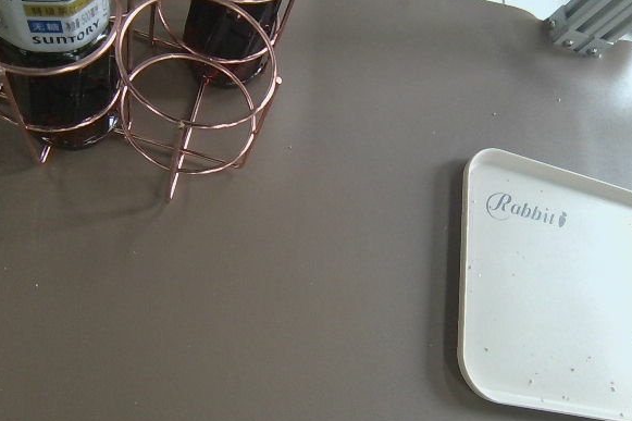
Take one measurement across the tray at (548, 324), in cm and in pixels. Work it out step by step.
True size ≈ 22.0 cm
Edge pixels: (548, 410), (555, 167)
Size in pixels = √((555 − 548)² + (410 − 167)²) = 243 px
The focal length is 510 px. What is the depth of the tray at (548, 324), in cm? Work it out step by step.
Depth = focal length × true size / size in pixels = 510 × 22.0 / 243 = 46.2 cm
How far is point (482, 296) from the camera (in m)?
0.420
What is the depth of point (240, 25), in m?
0.334
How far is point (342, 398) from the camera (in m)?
0.364
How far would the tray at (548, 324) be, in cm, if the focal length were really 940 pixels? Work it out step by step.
Depth = focal length × true size / size in pixels = 940 × 22.0 / 243 = 85.1 cm
